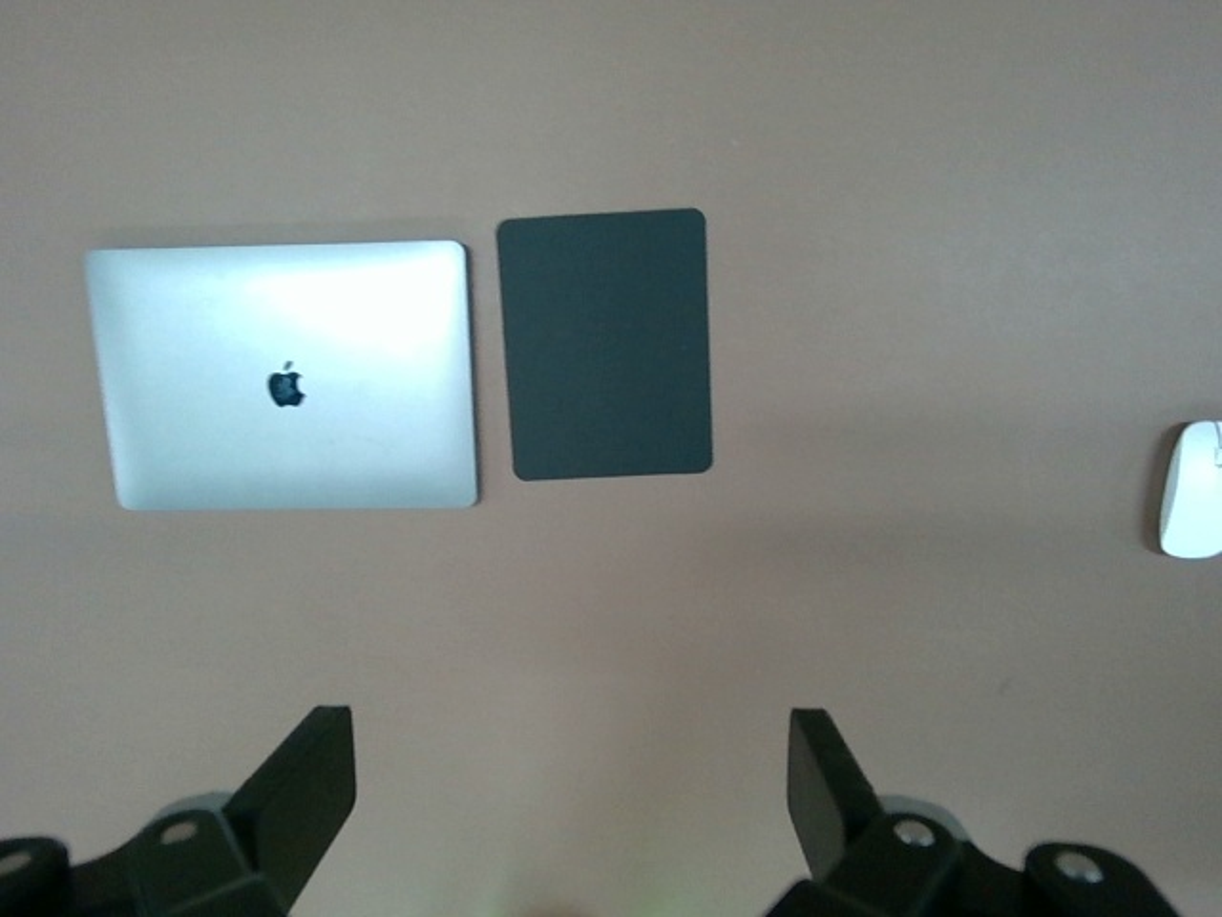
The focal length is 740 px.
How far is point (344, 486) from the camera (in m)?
0.61
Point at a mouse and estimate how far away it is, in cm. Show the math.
Location: (1194, 490)
Edge pixels: (1189, 423), (1189, 558)
Apparent size = 558 - 423 = 135 px
True size ~ 11.2 cm
Distance from the camera = focal length * true size / apparent size = 740 * 11.2 / 135 = 61.4 cm
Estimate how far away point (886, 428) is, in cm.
60.1
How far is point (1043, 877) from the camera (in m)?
0.10
